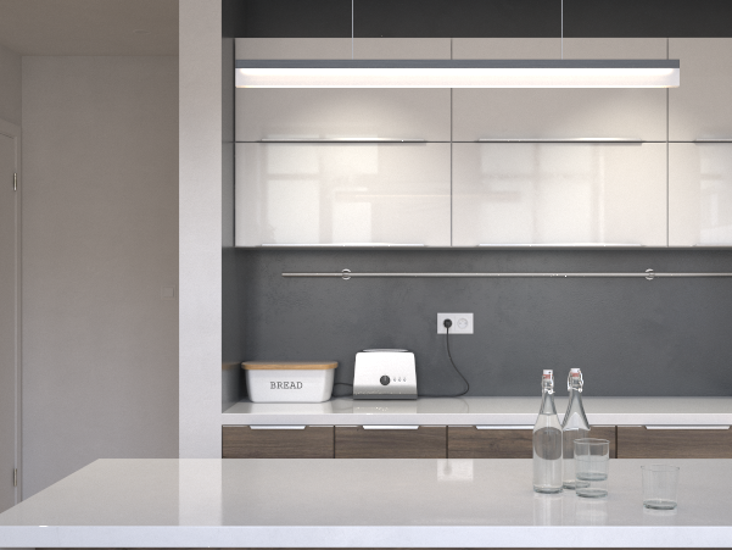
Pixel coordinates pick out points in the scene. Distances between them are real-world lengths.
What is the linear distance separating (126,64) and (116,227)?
0.85 m

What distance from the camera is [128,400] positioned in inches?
223

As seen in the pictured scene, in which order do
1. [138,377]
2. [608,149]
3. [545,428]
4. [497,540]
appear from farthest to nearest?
[138,377] > [608,149] > [545,428] > [497,540]

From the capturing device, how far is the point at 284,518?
2.10m

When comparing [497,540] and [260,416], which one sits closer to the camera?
[497,540]

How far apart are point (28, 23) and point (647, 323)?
308 cm

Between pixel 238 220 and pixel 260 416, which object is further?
pixel 238 220

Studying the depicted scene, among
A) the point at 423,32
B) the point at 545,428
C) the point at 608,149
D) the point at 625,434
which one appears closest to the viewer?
the point at 545,428

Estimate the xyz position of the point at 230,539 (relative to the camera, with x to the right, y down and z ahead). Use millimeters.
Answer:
(-253, 497, 2034)

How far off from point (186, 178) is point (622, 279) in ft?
5.92

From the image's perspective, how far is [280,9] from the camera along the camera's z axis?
176 inches

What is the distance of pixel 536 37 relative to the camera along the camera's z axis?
14.5 ft

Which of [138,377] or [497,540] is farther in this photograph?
[138,377]

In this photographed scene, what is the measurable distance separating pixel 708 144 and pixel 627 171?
1.06ft

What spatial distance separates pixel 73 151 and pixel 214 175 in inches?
83.1

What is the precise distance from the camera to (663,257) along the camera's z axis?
4.39 m

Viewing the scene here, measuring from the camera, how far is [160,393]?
567 centimetres

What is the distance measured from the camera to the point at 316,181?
413cm

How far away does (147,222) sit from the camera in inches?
224

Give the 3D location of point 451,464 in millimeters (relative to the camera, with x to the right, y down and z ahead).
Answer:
(217, 479, 2731)

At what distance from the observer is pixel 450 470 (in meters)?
2.64

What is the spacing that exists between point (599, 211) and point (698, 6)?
40.4 inches

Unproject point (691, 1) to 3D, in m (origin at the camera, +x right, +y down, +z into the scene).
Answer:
(1.33, -1.12, 4.39)
